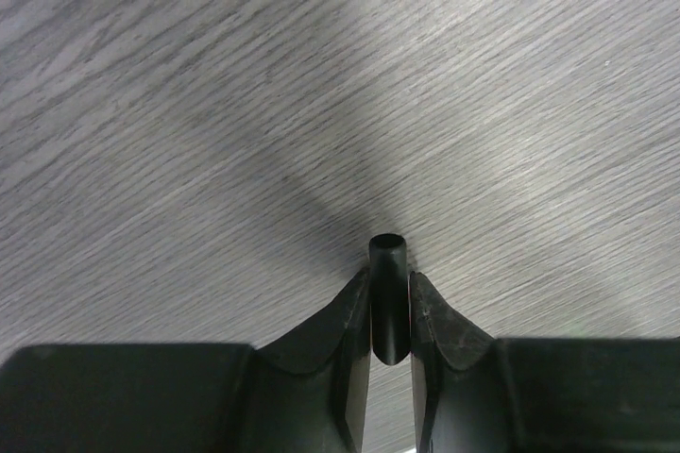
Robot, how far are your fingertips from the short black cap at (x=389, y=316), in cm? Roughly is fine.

around 3 centimeters

